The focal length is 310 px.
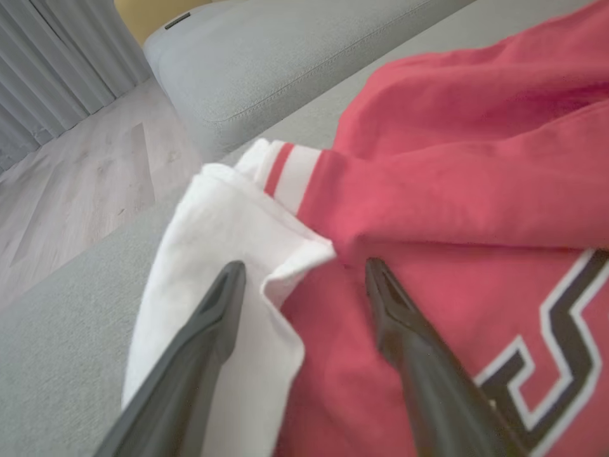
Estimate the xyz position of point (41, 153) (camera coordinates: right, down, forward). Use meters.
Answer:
(-2.330, -0.664, 2.690)

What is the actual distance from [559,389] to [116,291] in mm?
232

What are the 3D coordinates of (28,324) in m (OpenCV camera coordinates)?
(-0.217, 0.075, 0.232)

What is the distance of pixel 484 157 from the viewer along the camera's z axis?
0.099 meters

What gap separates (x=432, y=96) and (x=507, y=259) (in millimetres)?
76

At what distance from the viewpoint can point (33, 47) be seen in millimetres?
2614

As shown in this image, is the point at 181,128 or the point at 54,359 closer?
the point at 54,359

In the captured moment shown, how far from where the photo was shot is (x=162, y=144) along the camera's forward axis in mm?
1587

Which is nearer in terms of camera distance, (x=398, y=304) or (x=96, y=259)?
(x=398, y=304)

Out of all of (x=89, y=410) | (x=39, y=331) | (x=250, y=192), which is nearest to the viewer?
(x=250, y=192)

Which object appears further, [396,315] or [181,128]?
[181,128]

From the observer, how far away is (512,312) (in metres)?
0.082

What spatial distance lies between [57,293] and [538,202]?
1.058 ft

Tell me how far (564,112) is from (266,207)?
125mm

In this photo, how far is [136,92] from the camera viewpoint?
2851mm

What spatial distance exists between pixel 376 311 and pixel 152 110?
2.458 meters

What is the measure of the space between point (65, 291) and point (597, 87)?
352 millimetres

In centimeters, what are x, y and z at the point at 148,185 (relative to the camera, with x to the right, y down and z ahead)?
(-65.0, -17.8, 128.8)

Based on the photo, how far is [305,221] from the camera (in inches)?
4.15

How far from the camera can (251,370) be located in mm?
87

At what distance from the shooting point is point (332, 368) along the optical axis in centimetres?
8.6

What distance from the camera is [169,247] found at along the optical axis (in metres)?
0.098

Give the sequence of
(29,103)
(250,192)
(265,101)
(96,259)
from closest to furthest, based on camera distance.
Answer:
1. (250,192)
2. (96,259)
3. (265,101)
4. (29,103)
